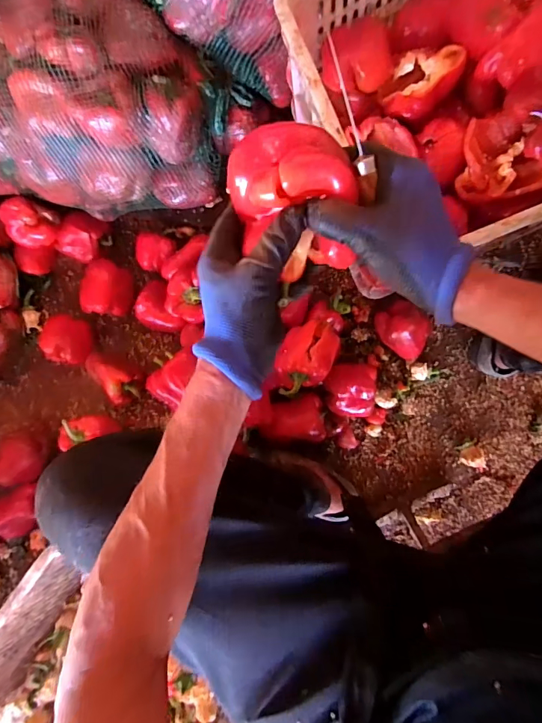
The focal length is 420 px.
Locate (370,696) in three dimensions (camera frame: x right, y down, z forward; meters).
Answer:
(0.087, 0.287, 0.353)

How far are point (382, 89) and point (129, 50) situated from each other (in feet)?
1.237

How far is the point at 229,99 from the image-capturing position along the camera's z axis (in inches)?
28.32

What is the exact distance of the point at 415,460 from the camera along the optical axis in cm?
77.2

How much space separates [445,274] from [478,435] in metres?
0.578

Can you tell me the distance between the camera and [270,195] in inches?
12.49

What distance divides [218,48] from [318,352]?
50.4cm

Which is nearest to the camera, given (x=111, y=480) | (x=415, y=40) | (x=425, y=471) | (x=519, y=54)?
(x=111, y=480)

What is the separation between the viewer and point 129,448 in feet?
1.313

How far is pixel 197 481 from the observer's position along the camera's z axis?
1.101 ft

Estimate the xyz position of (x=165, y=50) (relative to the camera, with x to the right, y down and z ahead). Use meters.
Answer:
(-0.156, -0.470, 0.649)

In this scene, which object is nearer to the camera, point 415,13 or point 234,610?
point 234,610

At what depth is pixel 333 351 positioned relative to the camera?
0.706 m

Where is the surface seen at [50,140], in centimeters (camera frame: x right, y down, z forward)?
(-33.6, -34.0, 67.7)

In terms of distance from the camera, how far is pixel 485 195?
0.481m

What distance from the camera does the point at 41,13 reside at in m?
0.626

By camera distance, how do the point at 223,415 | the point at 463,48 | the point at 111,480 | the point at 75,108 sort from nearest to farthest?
1. the point at 223,415
2. the point at 111,480
3. the point at 463,48
4. the point at 75,108

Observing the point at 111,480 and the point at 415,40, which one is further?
the point at 415,40

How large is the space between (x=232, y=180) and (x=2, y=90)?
542mm

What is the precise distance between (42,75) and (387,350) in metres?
0.689

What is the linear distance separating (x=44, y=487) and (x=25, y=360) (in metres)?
0.677

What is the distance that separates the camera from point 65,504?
371 millimetres

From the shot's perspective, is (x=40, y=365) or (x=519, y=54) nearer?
(x=519, y=54)
